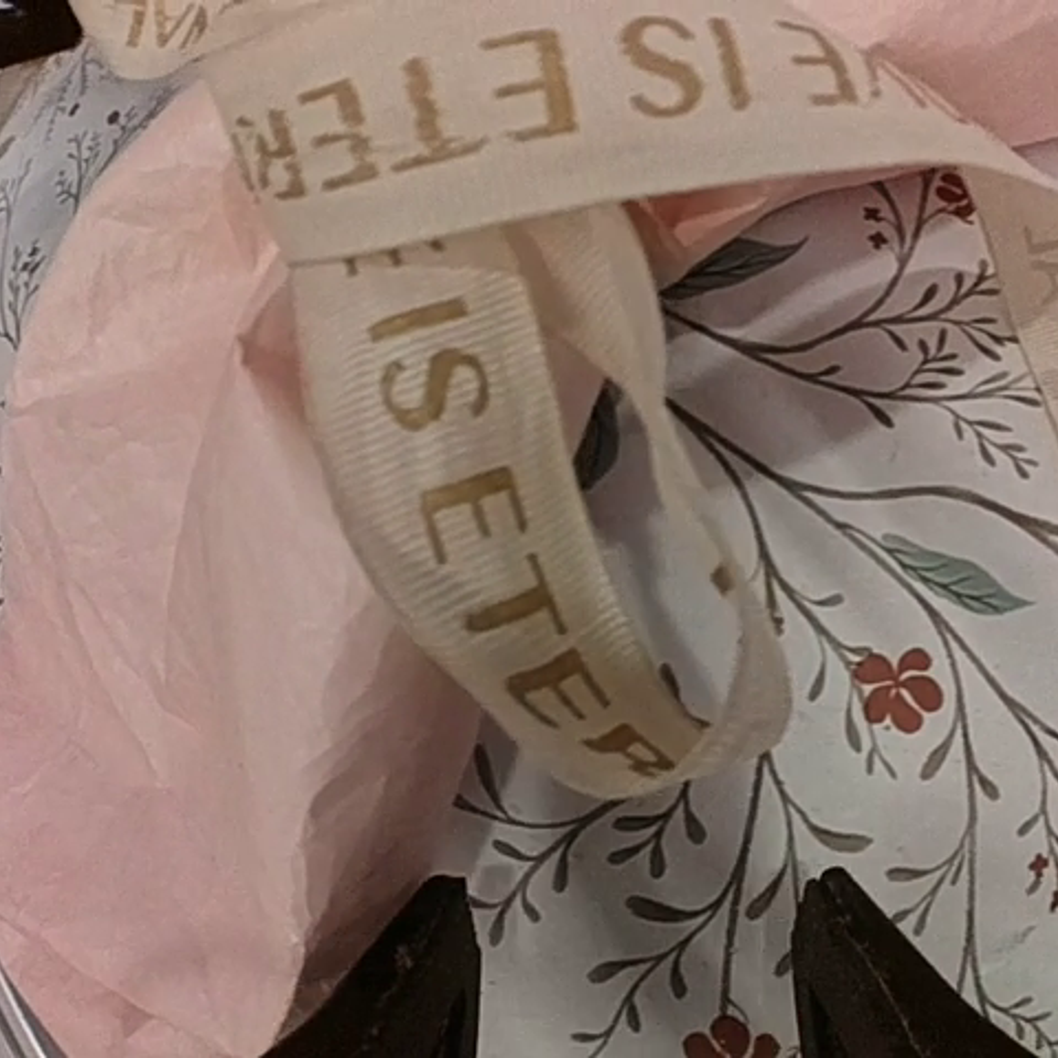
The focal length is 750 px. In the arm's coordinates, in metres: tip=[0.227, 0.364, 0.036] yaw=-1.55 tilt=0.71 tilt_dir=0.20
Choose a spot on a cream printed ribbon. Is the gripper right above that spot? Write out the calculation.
Cream printed ribbon: at (441, 159)
Spot straight below the gripper: (658, 868)
Error right in the image ≈ -0.006 m
Error up in the image ≈ 0.074 m
Image right, in the arm's axes = (cos(yaw), sin(yaw)) = (cos(-1.55), sin(-1.55)) = (0.021, -1.000)
Image up, in the arm's axes = (-sin(yaw), cos(yaw)) = (1.000, 0.021)
Move = error right * image right + error up * image up = -0.006 * (0.021, -1.000) + 0.074 * (1.000, 0.021) = (0.074, 0.008) m
New position = tip + move = (0.227, 0.364) + (0.074, 0.008) = (0.301, 0.372) m
Length of the move = sqrt(0.074^2 + 0.008^2) = 0.074 m
Lined up (within 0.02 m)? 0.074 >= 0.02, so no
